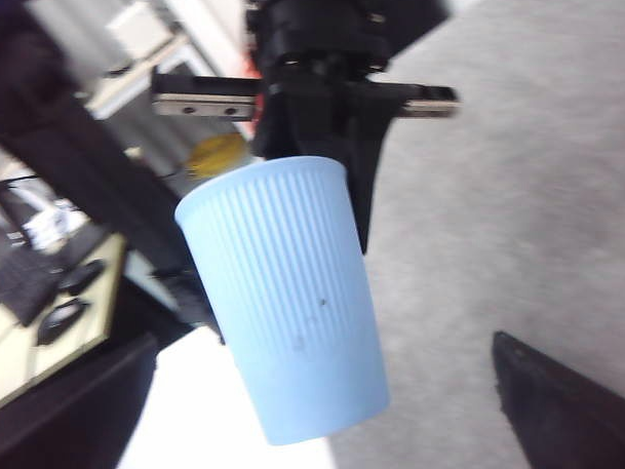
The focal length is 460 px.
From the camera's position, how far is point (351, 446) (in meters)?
0.414

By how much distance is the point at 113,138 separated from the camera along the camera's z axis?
1.364ft

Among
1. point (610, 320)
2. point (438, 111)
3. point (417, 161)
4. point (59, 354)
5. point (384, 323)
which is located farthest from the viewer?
point (59, 354)

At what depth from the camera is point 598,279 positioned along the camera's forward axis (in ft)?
1.303

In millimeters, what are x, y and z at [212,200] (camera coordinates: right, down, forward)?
(-37, -13, 173)

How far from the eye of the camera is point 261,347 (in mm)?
172

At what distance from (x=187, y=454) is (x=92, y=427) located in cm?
47.6

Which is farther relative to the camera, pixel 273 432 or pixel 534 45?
pixel 534 45

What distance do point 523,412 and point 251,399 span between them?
0.115 m

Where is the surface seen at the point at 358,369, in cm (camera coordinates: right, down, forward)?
(1.7, 5.1, 17.4)

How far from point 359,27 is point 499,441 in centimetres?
31.2

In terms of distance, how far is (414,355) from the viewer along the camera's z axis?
442 mm

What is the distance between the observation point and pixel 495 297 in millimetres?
439

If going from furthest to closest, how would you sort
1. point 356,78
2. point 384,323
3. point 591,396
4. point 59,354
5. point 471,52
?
point 59,354 > point 471,52 > point 384,323 > point 356,78 > point 591,396

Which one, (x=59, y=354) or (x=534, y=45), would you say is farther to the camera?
(x=59, y=354)

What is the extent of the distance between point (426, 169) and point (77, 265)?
84.0 cm

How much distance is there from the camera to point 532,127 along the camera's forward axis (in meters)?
0.573

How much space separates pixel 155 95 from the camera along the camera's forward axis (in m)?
0.252

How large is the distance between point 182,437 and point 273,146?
0.416 m

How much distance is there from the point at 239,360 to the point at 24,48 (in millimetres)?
311

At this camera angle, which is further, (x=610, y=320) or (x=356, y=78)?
(x=610, y=320)

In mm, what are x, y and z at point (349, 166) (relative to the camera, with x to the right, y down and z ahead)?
(18, -33, 224)

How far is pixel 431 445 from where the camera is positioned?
378 mm
